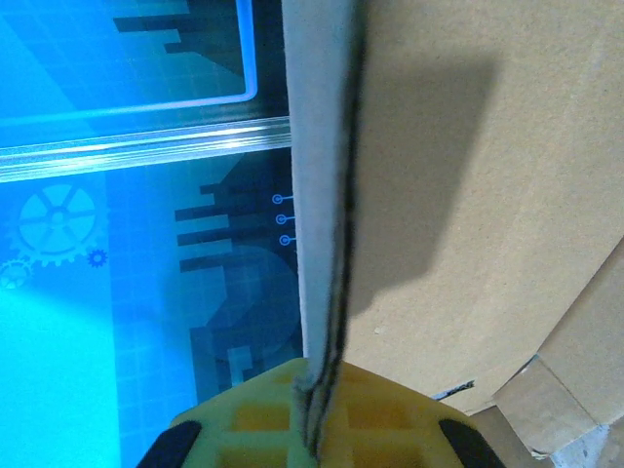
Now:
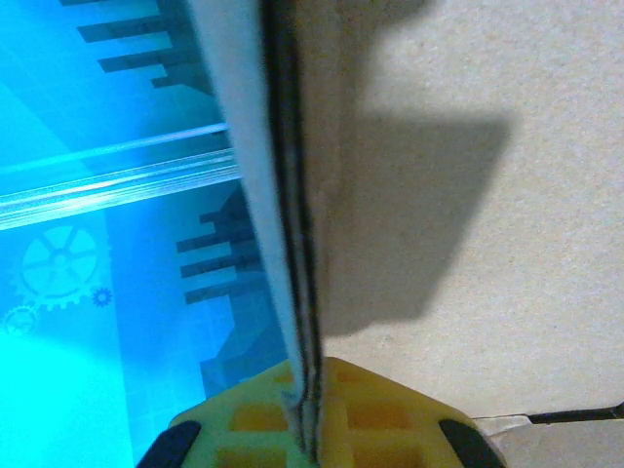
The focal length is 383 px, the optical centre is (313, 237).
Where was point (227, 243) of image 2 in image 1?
[225, 215]
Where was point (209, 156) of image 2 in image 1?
[216, 127]
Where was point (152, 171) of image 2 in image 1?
[157, 137]
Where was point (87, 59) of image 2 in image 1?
[102, 17]
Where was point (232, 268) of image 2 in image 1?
[229, 240]
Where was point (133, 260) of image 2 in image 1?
[130, 224]
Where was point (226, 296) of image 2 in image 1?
[221, 268]
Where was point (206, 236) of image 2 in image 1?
[205, 207]
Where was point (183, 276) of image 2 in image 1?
[180, 244]
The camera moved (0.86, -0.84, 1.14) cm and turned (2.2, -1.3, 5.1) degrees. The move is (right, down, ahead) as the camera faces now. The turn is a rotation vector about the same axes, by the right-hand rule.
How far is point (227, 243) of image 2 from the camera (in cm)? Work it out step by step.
Match in image 1: (225, 215)
Lens distortion: small
Without the rotation = (225, 215) rotated by (-2.2, 1.3, -5.1) degrees = (233, 237)
Shift in x = 233 - 227 = 6 px, too small to triangulate
Estimated depth ~ 62.5 cm
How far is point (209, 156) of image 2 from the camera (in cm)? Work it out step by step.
Match in image 1: (216, 127)
Lens distortion: small
Without the rotation = (216, 127) rotated by (-2.2, 1.3, -5.1) degrees = (218, 152)
Shift in x = 218 - 209 = 9 px, too small to triangulate
Estimated depth ~ 63.8 cm
